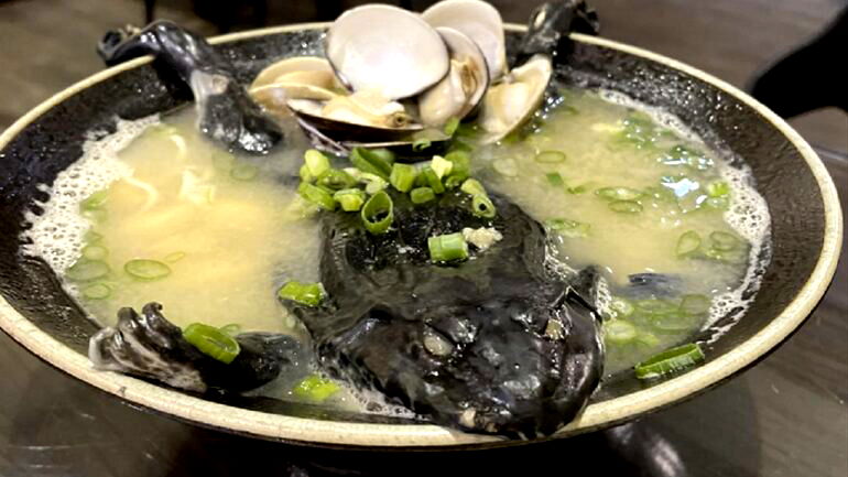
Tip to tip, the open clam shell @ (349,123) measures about 4.6 centimetres.
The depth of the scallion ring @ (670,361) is 32.0 centimetres.
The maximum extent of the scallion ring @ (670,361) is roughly 1.9 centimetres.
